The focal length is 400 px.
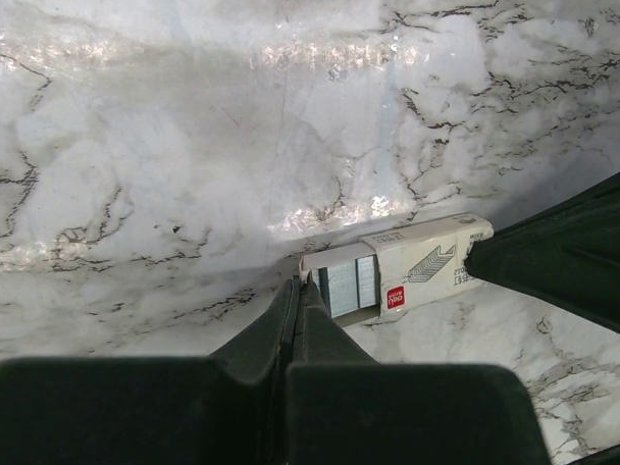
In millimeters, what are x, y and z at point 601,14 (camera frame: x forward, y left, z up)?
(169, -125, 94)

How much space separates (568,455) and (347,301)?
0.806 feet

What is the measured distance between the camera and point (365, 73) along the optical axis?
0.145 metres

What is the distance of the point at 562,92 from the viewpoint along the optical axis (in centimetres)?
17.5

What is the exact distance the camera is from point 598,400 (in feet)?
0.863

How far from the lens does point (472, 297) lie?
196mm

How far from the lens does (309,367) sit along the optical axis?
33 millimetres

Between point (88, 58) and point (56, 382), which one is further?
point (88, 58)

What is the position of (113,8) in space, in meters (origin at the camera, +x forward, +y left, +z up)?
(0.116, 0.057, 0.065)

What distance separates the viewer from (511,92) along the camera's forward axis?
0.548 feet

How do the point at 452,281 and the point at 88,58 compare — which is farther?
the point at 452,281

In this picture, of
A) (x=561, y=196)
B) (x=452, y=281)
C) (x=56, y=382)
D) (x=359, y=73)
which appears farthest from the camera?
(x=561, y=196)

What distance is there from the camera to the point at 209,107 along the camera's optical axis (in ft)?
0.434

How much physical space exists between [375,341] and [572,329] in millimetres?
133

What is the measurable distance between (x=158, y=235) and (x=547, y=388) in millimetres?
243

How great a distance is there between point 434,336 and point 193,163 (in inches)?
5.49

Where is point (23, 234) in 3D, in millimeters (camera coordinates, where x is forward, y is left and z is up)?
(126, 90, -1)

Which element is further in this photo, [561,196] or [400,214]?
[561,196]

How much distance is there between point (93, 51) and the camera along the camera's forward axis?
0.118 m

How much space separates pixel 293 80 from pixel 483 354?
6.75 inches

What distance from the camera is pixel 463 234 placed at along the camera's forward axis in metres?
0.161

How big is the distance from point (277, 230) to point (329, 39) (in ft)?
0.230

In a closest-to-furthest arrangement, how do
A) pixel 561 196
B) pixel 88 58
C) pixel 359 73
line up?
pixel 88 58 → pixel 359 73 → pixel 561 196
